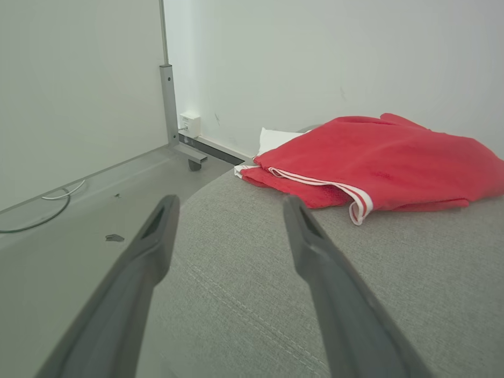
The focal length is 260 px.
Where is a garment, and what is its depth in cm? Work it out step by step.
Position in the image: (383, 163)
Opposite edges: (256, 185), (490, 149)
Span in pixels = √((490 - 256)² + (185 - 149)²) = 237 px
Real span ≈ 27.3 cm
Distance from the camera = focal length × real span / span in pixels = 260 × 27.3 / 237 = 29.9 cm
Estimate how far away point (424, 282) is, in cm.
22.3
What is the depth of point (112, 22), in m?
0.724
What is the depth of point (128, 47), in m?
0.787
